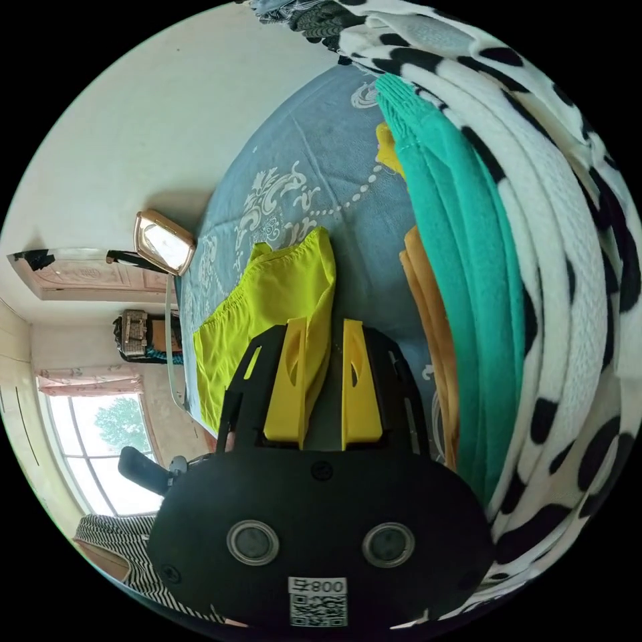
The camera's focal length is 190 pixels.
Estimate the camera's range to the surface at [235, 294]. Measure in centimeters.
40.5 centimeters
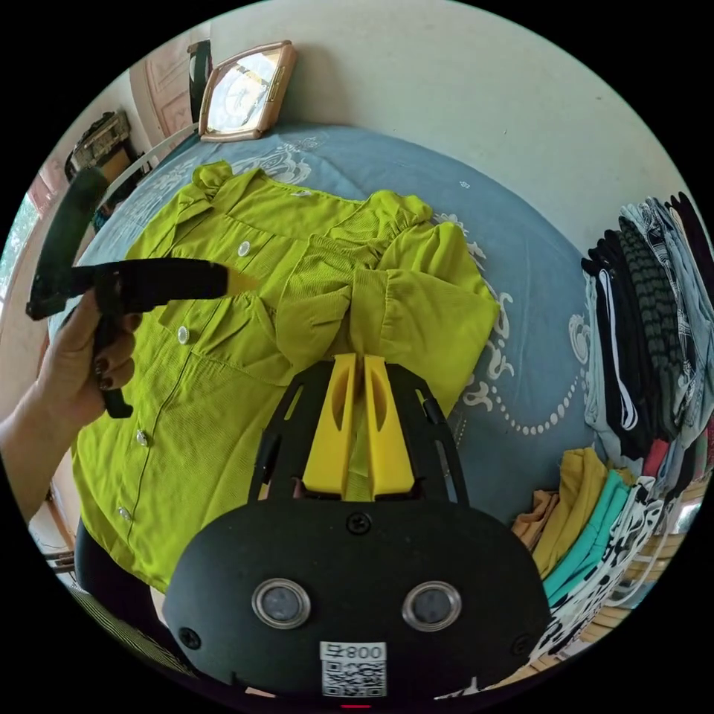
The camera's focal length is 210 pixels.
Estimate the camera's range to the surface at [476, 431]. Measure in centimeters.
21.3 centimeters
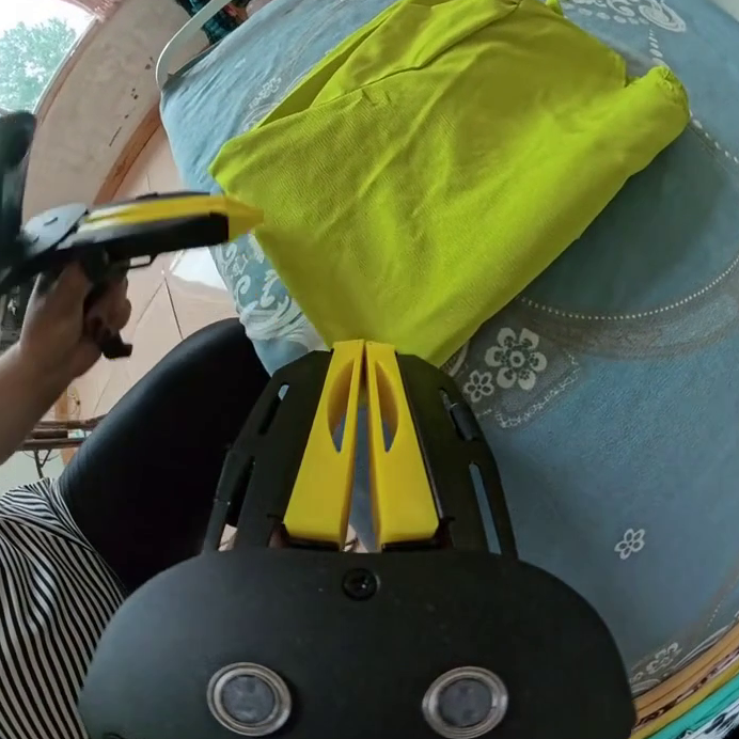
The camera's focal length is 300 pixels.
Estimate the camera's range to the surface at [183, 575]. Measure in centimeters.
4.4 centimeters
